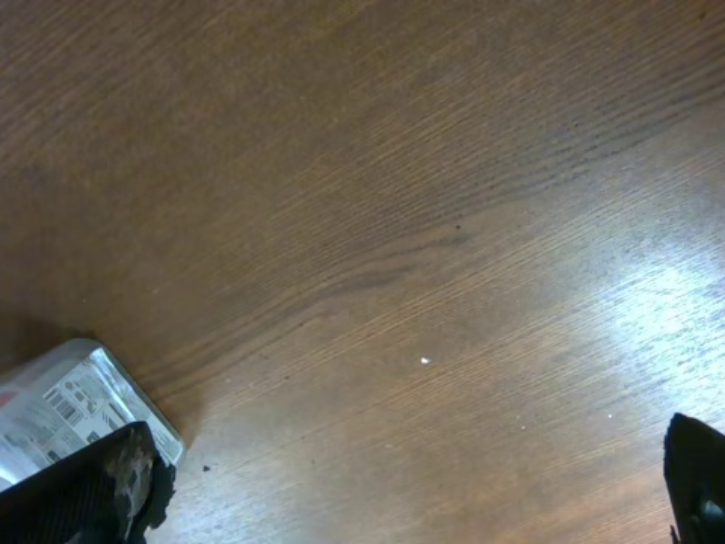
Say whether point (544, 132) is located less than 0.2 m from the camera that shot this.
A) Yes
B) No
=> B
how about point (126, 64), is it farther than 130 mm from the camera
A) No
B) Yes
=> B
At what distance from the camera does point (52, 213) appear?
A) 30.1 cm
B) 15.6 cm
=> A
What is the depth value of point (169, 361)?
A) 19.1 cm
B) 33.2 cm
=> B
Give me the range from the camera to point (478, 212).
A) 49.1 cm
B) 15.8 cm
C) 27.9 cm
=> C
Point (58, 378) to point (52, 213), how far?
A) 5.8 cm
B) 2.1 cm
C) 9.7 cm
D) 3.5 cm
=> C
